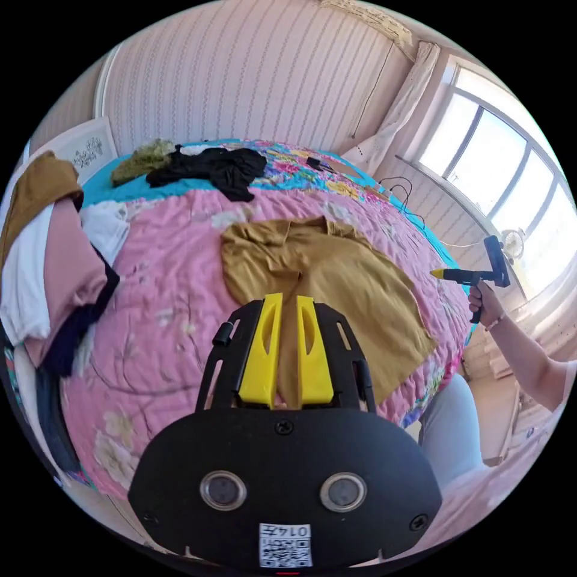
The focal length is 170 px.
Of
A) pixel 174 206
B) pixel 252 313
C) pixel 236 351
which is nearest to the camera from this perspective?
pixel 236 351

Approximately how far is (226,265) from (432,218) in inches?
70.93

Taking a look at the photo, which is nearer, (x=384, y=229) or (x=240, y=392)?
(x=240, y=392)

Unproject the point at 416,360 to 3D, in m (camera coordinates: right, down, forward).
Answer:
(0.291, 0.153, 0.310)

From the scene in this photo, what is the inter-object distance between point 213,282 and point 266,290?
4.13 inches

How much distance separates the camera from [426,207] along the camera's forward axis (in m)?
1.17

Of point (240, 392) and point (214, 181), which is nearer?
point (240, 392)

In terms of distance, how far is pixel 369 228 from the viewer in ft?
1.85

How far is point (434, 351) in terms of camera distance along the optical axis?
0.34m

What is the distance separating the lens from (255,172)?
2.075ft

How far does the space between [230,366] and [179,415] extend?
0.708ft

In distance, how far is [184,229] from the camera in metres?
0.35

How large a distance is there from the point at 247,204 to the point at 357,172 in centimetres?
117.7

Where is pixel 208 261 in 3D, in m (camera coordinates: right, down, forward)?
(-0.171, -0.070, 0.324)

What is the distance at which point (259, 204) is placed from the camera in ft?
1.51

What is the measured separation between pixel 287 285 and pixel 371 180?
51.64 inches

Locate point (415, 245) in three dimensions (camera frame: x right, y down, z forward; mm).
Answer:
(579, -228, 643)

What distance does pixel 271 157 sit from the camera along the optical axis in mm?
811

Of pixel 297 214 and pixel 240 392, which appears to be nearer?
pixel 240 392

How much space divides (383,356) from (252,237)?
38.6 cm

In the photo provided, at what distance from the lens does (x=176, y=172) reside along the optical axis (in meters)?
0.47

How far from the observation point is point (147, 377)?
180 mm

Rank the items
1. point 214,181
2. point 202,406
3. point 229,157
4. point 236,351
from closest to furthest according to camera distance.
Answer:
point 202,406, point 236,351, point 214,181, point 229,157
